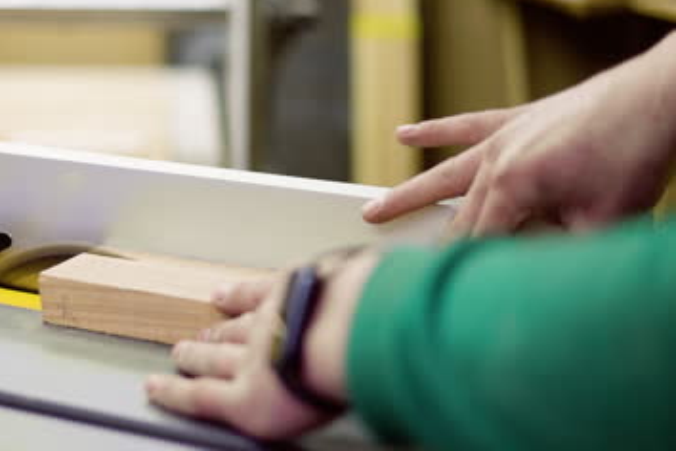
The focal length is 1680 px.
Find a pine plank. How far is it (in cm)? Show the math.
Position in the image: (136, 295)
Edge pixels: (41, 297), (272, 272)
Apparent size = √((272 - 41)² + (297 - 272)²) = 232 px
True size ≈ 16.3 cm
Distance from the camera = focal length × true size / apparent size = 1680 × 16.3 / 232 = 118.0 cm
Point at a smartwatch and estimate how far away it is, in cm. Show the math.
Position in the image: (295, 337)
Edge pixels: (296, 270), (302, 402)
Apparent size = √((302 - 296)² + (402 - 270)²) = 132 px
True size ≈ 7.7 cm
Distance from the camera = focal length × true size / apparent size = 1680 × 7.7 / 132 = 98.0 cm
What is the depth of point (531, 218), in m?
1.185
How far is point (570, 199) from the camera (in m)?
1.171
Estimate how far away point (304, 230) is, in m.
1.235
